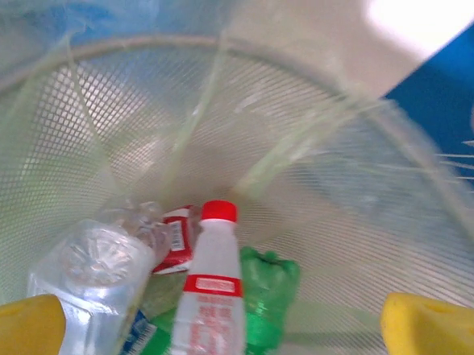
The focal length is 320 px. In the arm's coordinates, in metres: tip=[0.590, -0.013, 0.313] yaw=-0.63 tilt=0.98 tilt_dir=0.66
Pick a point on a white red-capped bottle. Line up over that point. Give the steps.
White red-capped bottle: at (214, 290)
Where the gripper would land: (128, 338)
Offset right in the image ≈ 0.044 m
Offset up in the image ≈ 0.028 m
Image right, in the arm's axes = (cos(yaw), sin(yaw)) = (cos(-0.63), sin(-0.63)) = (0.808, -0.589)
Image up, in the arm's axes = (-sin(yaw), cos(yaw)) = (0.589, 0.808)
Move = offset right * image right + offset up * image up = 0.044 * (0.808, -0.589) + 0.028 * (0.589, 0.808) = (0.052, -0.003) m
Goal = tip + move = (0.590, -0.013) + (0.052, -0.003) = (0.642, -0.016) m
Distance to move = sqrt(0.052^2 + (-0.003)^2) = 0.052 m
Lined up before the move (within 0.02 m)? 0.052 >= 0.02, so no
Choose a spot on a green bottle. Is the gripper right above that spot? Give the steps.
Green bottle: at (270, 299)
Where the gripper would land: (128, 338)
Offset right in the image ≈ 0.103 m
Offset up in the image ≈ 0.029 m
Image right, in the arm's axes = (cos(yaw), sin(yaw)) = (cos(-0.63), sin(-0.63)) = (0.808, -0.589)
Image up, in the arm's axes = (-sin(yaw), cos(yaw)) = (0.589, 0.808)
Move = offset right * image right + offset up * image up = 0.103 * (0.808, -0.589) + 0.029 * (0.589, 0.808) = (0.100, -0.037) m
Goal = tip + move = (0.590, -0.013) + (0.100, -0.037) = (0.690, -0.050) m
Distance to move = sqrt(0.100^2 + (-0.037)^2) = 0.107 m
Lined up (within 0.02 m)? 0.107 >= 0.02, so no
